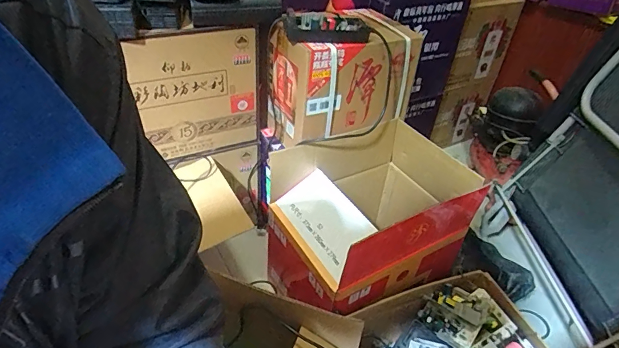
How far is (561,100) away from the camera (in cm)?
109.8

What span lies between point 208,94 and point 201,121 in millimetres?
68

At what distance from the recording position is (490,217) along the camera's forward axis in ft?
3.946

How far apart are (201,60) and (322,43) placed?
0.259 metres

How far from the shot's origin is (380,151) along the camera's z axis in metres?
1.049

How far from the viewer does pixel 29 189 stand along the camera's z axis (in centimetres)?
20.0

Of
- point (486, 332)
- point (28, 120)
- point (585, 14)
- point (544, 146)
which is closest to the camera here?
point (28, 120)

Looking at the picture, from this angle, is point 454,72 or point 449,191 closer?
point 449,191

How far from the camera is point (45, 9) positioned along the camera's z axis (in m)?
0.202

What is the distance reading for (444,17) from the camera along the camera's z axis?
113.3 centimetres

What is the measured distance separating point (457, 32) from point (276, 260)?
81.7 centimetres

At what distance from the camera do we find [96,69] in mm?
230

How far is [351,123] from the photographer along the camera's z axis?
0.981 m

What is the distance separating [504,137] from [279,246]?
0.788 metres

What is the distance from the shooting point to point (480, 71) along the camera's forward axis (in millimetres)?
1442

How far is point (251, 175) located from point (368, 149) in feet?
1.078

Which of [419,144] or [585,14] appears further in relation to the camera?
[585,14]

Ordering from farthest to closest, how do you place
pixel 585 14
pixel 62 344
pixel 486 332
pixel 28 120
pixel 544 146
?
pixel 585 14 > pixel 544 146 > pixel 486 332 > pixel 62 344 > pixel 28 120

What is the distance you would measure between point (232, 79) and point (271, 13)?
169 mm

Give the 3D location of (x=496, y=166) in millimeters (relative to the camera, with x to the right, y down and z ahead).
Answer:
(594, -25, 1298)

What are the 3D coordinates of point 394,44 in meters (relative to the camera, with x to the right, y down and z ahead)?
(0.186, -0.284, 0.893)

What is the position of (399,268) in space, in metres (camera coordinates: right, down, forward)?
(0.189, 0.198, 0.856)

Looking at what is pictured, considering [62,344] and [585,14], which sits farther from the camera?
[585,14]
